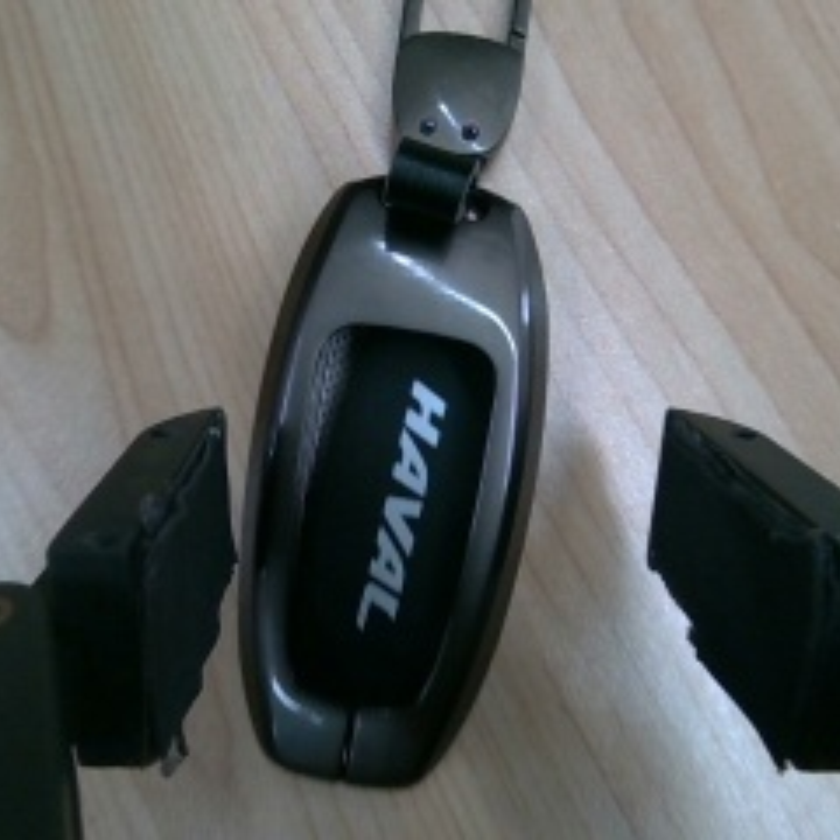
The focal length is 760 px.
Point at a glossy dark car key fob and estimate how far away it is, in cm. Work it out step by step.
Location: (407, 369)
Opposite edges: (267, 374), (540, 416)
Span in pixels = √((540 - 267)² + (416 - 374)²) = 276 px
Real span ≈ 3.9 cm
Depth = focal length × real span / span in pixels = 760 × 3.9 / 276 = 10.7 cm
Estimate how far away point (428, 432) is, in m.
0.112
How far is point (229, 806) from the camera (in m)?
0.121
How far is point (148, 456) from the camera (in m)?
0.085
